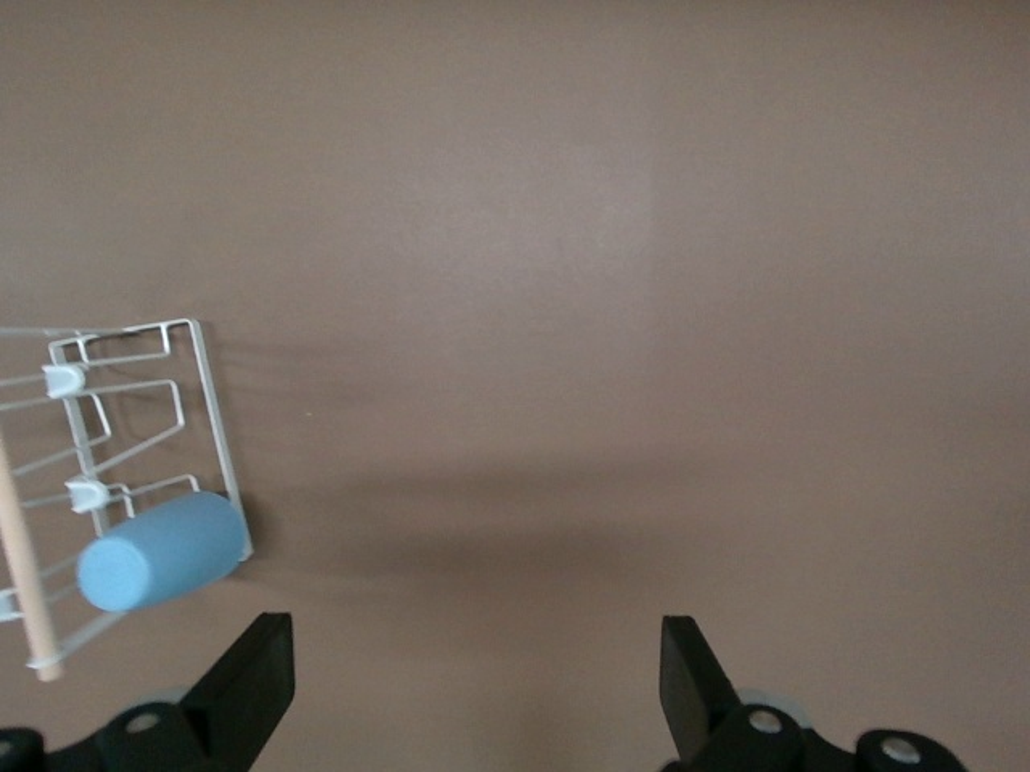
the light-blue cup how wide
approximately 6.7 cm
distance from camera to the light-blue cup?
approximately 46.1 cm
